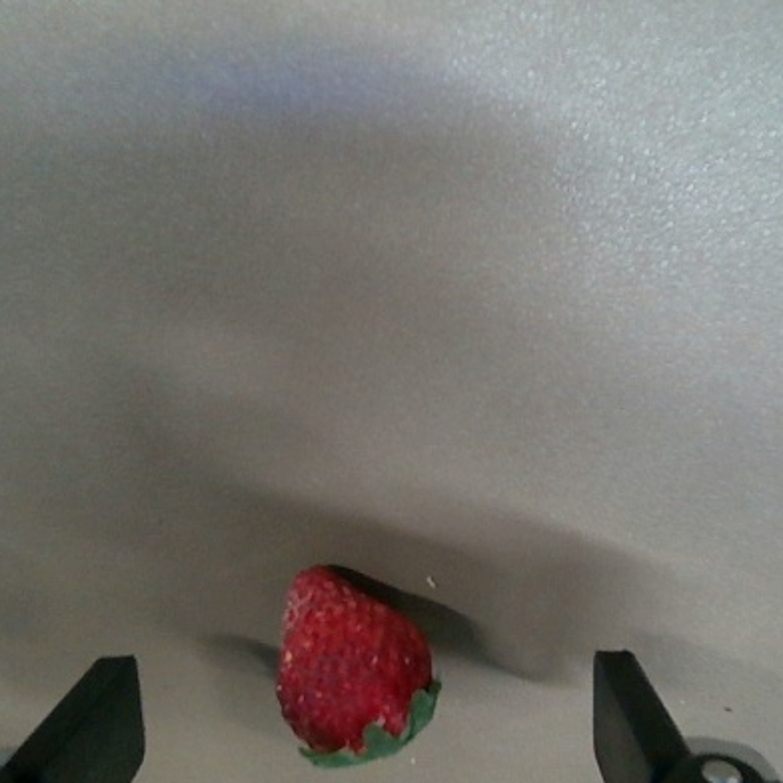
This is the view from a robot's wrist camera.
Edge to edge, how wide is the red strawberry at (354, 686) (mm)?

28 mm

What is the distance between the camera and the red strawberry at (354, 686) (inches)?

5.3 in

